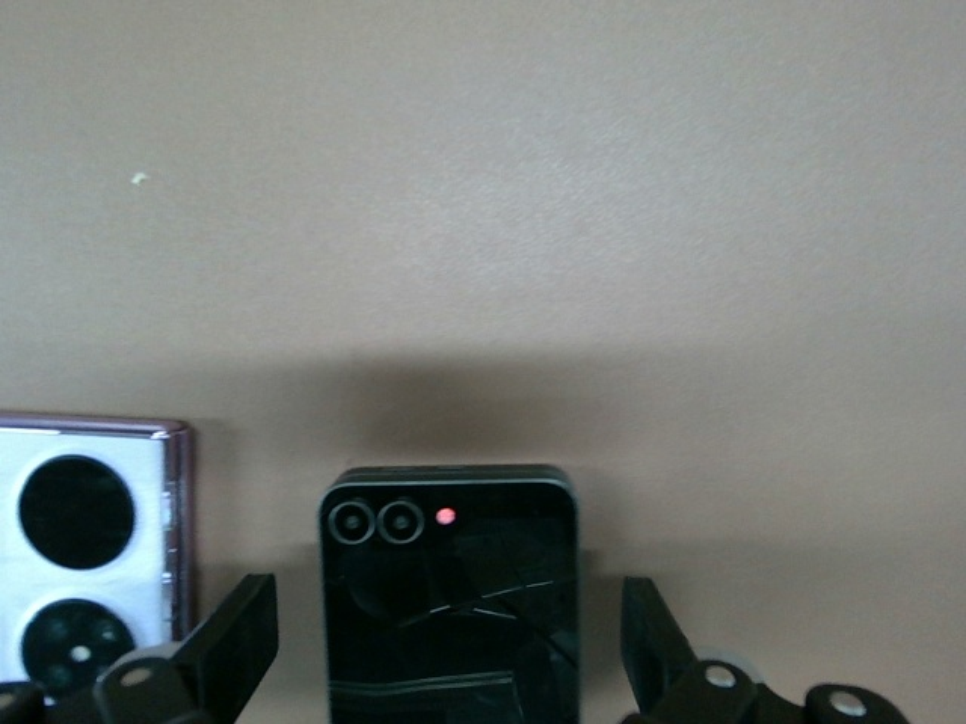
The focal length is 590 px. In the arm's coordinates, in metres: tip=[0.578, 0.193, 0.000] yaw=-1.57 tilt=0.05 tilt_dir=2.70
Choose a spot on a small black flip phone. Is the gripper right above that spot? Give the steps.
Small black flip phone: at (453, 581)
Spot straight below the gripper: (451, 589)
Offset right in the picture ≈ 0.001 m
Offset up in the picture ≈ 0.004 m
Picture right, in the arm's axes = (cos(yaw), sin(yaw)) = (cos(-1.57), sin(-1.57)) = (0.001, -1.000)
Picture up, in the arm's axes = (-sin(yaw), cos(yaw)) = (1.000, 0.001)
Move = offset right * picture right + offset up * picture up = 0.001 * (0.001, -1.000) + 0.004 * (1.000, 0.001) = (0.004, -0.001) m
Goal = tip + move = (0.578, 0.193) + (0.004, -0.001) = (0.582, 0.192) m
Distance to move = sqrt(0.004^2 + (-0.001)^2) = 0.004 m
Lined up (within 0.02 m)? 0.004 < 0.02, so yes
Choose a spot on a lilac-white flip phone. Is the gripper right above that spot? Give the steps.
Lilac-white flip phone: at (85, 572)
Spot straight below the gripper: (451, 589)
Offset right in the picture ≈ -0.099 m
Offset up in the picture ≈ 0.010 m
Picture right, in the arm's axes = (cos(yaw), sin(yaw)) = (cos(-1.57), sin(-1.57)) = (0.001, -1.000)
Picture up, in the arm's axes = (-sin(yaw), cos(yaw)) = (1.000, 0.001)
Move = offset right * picture right + offset up * picture up = -0.099 * (0.001, -1.000) + 0.010 * (1.000, 0.001) = (0.010, 0.099) m
Goal = tip + move = (0.578, 0.193) + (0.010, 0.099) = (0.588, 0.292) m
Distance to move = sqrt(0.010^2 + 0.099^2) = 0.100 m
Lined up (within 0.02 m)? 0.100 >= 0.02, so no
